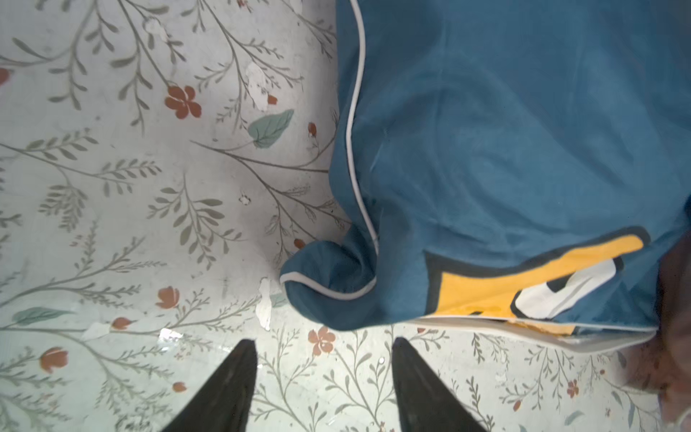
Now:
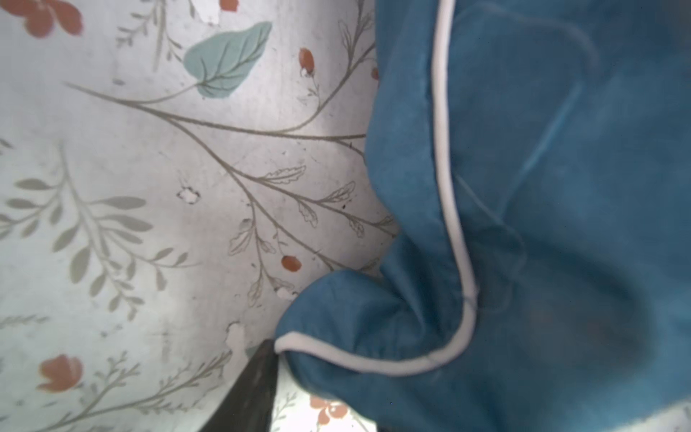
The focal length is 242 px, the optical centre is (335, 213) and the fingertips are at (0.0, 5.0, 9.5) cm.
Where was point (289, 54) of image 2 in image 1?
[302, 125]
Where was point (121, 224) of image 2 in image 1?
[208, 214]
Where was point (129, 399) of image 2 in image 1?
[202, 318]
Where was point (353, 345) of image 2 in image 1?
[328, 284]
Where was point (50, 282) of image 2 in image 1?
[170, 243]
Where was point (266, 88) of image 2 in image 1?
[289, 143]
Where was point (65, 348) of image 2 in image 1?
[172, 282]
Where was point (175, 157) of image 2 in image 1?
[239, 179]
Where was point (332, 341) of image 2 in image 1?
[317, 280]
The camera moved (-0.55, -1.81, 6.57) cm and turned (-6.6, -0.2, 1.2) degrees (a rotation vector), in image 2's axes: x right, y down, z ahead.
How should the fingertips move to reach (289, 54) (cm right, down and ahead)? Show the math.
In image 1: (302, 125)
Lens distortion: small
Corrected for the turn = (302, 125) rotated by (6.6, 0.2, -1.2) degrees = (299, 93)
Disparity in y = 93 - 54 = 39 px
Pixels from centre = 93 - 213 = -120 px
Depth = (focal length * move down - pixels from centre * move ahead) / disparity = (242 * (-1.81) - (-120) * 6.57) / 39 = (-438.02 - (-788.4)) / 39 = 350.38 / 39 = 9.0 cm
Right of the camera ≈ -1.7 cm
Down from the camera ≈ -5.5 cm
Offset = (right, down, depth) - fingertips = (-1.7, -5.5, 9.0) - (0.0, 5.0, 9.5) = (-1.7, -10.5, -0.5) cm
Would closing now pinch that exact spot? no
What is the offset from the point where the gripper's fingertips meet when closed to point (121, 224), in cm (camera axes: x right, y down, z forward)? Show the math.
In image 1: (208, 214)
Lens distortion: small
Corrected for the turn = (208, 214) rotated by (6.6, 0.2, -1.2) degrees = (208, 189)
Disparity in x = 208 - 121 = 87 px
Pixels from centre = 208 - 335 = -127 px
Depth = (focal length * move right - pixels from centre * move ahead) / disparity = (242 * (-0.55) - (-127) * 6.57) / 87 = (-133.1 - (-834.39)) / 87 = 701.29 / 87 = 8.1 cm
Right of the camera = (x - centre x) * depth / focal length = (121 - 335) * 8.1 / 242 = -7.2 cm
Down from the camera = (y - centre y) * depth / focal length = (224 - 213) * 8.1 / 242 = 0.4 cm
Offset = (right, down, depth) - fingertips = (-7.2, 0.4, 8.1) - (0.0, 5.0, 9.5) = (-7.2, -4.6, -1.4) cm
Would closing now pinch that exact spot? no
